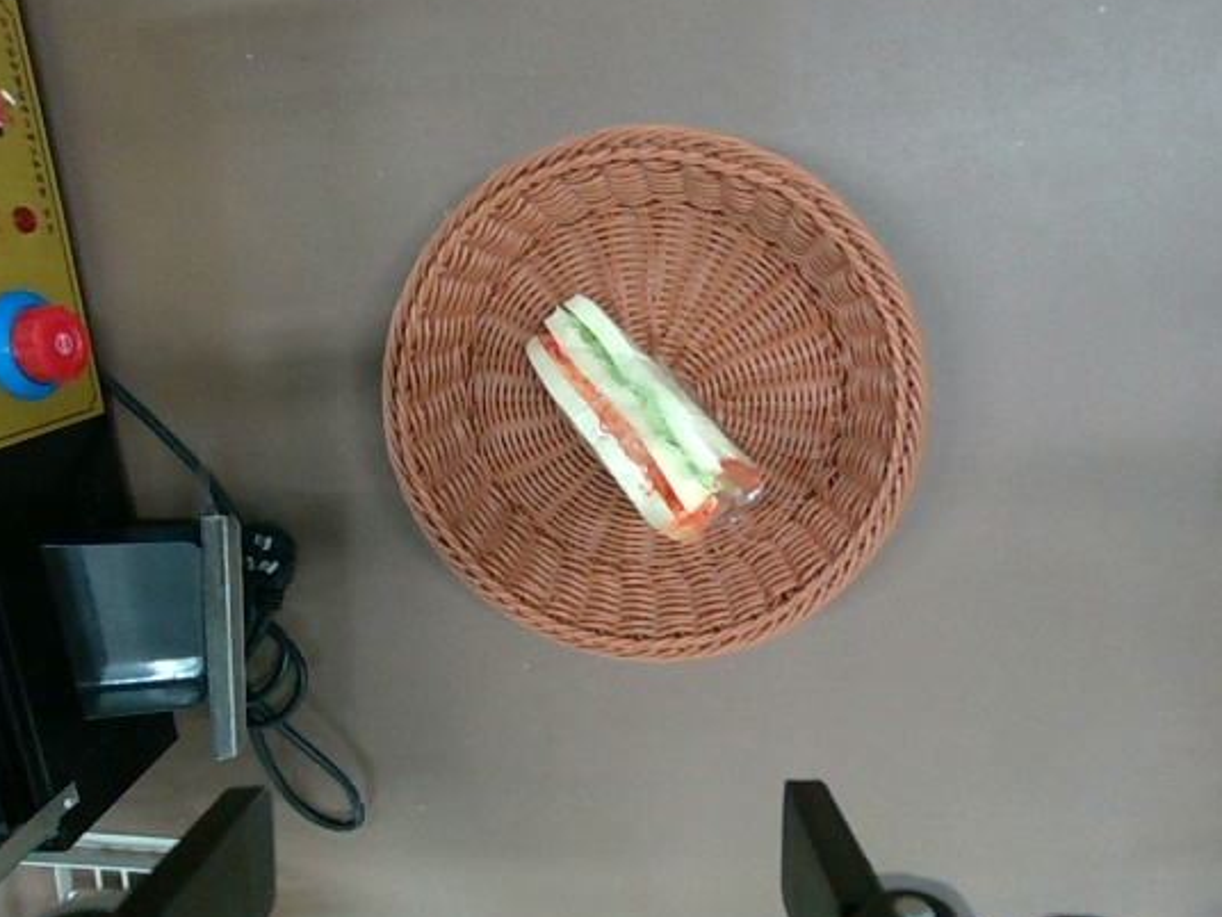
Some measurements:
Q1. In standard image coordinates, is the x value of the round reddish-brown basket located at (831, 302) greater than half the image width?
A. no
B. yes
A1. B.

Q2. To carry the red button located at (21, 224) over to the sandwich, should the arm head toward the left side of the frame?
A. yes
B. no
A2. B.

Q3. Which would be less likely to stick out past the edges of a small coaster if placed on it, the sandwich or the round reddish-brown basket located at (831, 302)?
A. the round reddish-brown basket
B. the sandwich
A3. B.

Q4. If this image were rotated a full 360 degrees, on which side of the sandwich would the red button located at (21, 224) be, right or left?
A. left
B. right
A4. A.

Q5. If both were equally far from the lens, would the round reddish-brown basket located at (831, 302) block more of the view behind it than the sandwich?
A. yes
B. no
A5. A.

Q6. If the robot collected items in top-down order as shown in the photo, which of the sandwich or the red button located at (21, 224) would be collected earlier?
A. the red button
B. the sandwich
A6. A.

